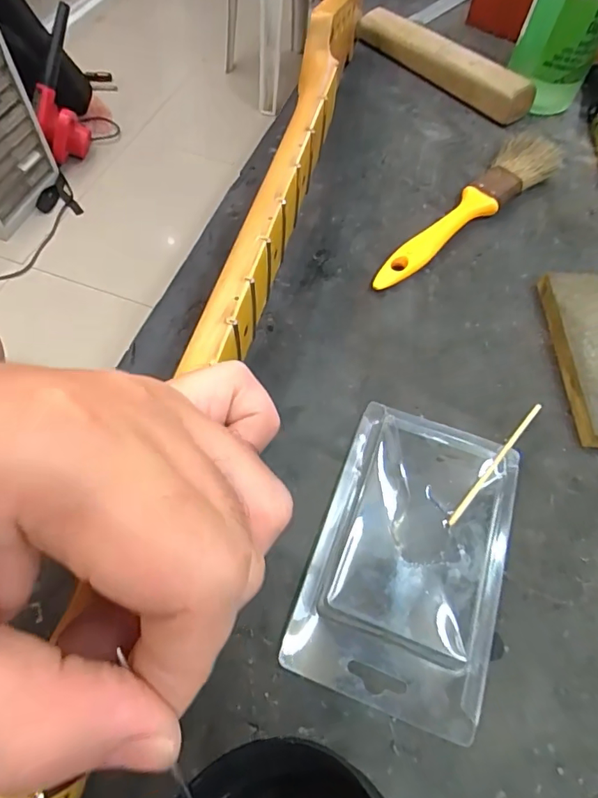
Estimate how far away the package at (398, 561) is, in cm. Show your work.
Edges: (470, 433), (372, 708)
True size across the line of sight: about 13.7 cm
Size in pixels = sqrt((470 - 372)^2 + (708 - 433)^2) = 292 px
Focal length: about 490 px
Depth = focal length * true size / size in pixels = 490 * 13.7 / 292 = 23.0 cm
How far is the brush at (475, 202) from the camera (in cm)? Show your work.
Edges: (372, 284), (560, 148)
True size across the line of sight: about 16.3 cm
Size in pixels = sqrt((560 - 372)^2 + (284 - 148)^2) = 232 px
Depth = focal length * true size / size in pixels = 490 * 16.3 / 232 = 34.4 cm
